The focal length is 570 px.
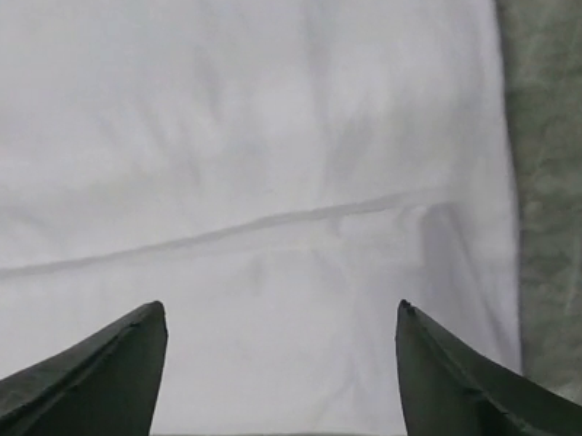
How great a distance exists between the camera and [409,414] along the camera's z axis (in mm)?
124

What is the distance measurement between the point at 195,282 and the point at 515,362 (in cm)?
14.1

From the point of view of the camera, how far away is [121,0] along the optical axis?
260mm

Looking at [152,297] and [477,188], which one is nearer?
[477,188]

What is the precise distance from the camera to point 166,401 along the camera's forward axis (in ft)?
0.893

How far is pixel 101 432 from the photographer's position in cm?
9.9

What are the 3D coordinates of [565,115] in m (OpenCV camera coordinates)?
(0.100, -0.037, 0.208)

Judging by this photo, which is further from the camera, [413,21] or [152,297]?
[152,297]

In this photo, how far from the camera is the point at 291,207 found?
0.801ft

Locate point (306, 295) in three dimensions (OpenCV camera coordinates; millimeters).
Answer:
(7, 34, 246)

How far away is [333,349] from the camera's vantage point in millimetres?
244

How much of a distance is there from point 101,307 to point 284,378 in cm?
9.8

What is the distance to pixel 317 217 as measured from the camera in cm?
24.1

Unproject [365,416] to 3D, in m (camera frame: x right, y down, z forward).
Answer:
(0.032, 0.086, 0.243)

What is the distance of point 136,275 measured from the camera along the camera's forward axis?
272 millimetres

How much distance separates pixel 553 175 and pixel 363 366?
0.354ft

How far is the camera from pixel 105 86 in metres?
0.268

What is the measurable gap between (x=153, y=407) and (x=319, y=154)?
134 millimetres

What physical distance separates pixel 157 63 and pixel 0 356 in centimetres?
17.6

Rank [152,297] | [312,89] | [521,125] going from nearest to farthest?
1. [521,125]
2. [312,89]
3. [152,297]

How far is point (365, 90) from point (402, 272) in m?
0.074

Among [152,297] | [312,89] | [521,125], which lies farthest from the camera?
[152,297]
